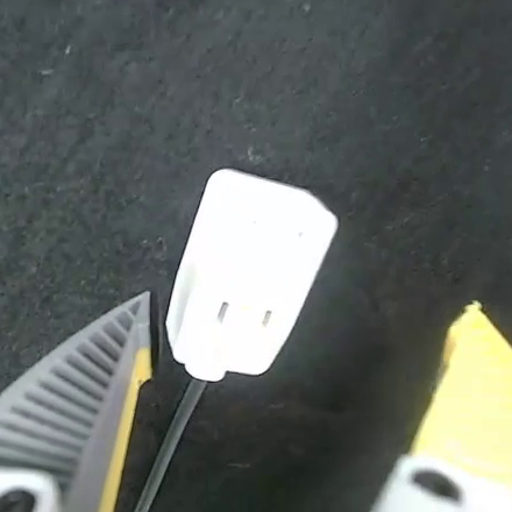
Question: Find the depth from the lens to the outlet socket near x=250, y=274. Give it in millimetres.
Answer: roughly 126 mm

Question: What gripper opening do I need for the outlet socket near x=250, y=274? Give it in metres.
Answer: roughly 0.034 m

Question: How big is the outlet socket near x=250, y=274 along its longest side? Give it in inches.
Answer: roughly 2.2 in

